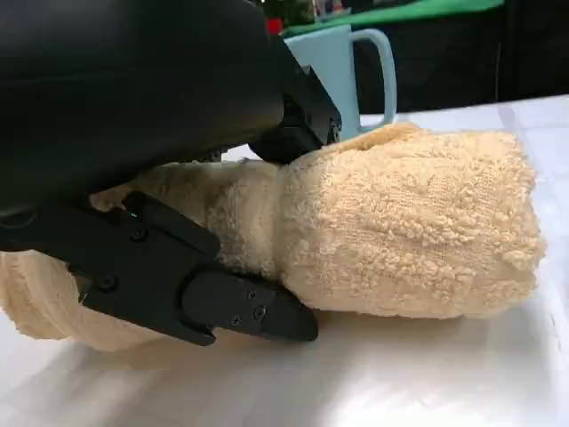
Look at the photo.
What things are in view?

Cream towel, light blue mug, black gripper, green object in the background

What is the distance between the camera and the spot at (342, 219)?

around 10 cm

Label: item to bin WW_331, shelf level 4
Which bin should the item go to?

WW_331

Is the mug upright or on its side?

Upright

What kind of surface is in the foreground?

A white surface

